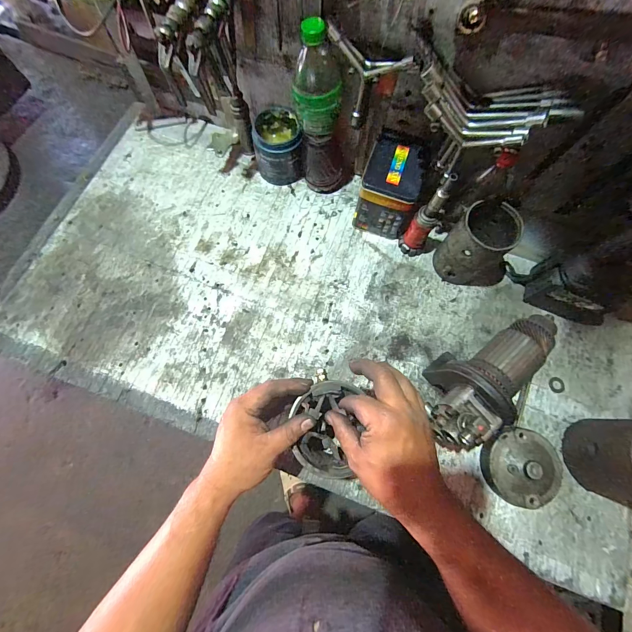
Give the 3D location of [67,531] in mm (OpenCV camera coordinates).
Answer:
(-911, 788, 1186)

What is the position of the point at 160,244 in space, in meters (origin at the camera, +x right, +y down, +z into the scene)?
(-0.296, -0.136, 0.615)

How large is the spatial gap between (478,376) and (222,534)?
3.637ft

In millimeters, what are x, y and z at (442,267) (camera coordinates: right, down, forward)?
(231, -88, 591)

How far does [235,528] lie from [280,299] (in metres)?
0.988

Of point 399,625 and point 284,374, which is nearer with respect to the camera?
point 399,625

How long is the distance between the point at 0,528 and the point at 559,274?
190.0 centimetres

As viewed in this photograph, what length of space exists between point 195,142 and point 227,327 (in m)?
0.423

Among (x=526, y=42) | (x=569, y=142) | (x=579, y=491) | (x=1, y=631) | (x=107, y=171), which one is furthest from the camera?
(x=1, y=631)

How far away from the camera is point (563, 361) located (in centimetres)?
57.5

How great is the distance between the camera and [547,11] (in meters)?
0.349

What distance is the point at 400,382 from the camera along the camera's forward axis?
14.18 inches

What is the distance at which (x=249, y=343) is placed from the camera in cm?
56.1

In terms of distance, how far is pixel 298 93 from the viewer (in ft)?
1.556

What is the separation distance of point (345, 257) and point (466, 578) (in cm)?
48.1

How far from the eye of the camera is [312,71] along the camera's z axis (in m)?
0.446

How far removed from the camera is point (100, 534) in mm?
1187

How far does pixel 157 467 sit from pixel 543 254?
1460mm

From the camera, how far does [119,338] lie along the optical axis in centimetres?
55.7

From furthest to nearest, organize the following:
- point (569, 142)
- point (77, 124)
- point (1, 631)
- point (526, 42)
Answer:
point (1, 631), point (77, 124), point (569, 142), point (526, 42)

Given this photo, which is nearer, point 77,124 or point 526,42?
point 526,42

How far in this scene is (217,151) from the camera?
2.245ft
